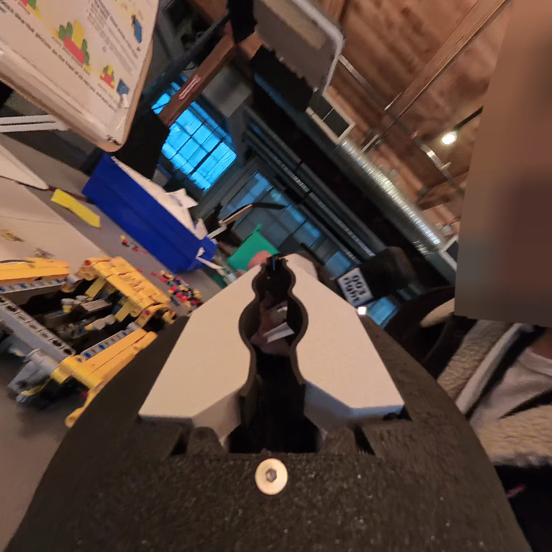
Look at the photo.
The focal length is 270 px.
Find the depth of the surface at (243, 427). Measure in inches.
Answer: 12.1 inches.
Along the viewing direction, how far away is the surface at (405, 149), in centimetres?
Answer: 392.2 centimetres.
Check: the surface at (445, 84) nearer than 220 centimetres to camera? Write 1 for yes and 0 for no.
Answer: 0
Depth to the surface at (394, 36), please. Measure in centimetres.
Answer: 289.2 centimetres.
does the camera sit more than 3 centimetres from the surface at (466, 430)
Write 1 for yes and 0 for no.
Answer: 1
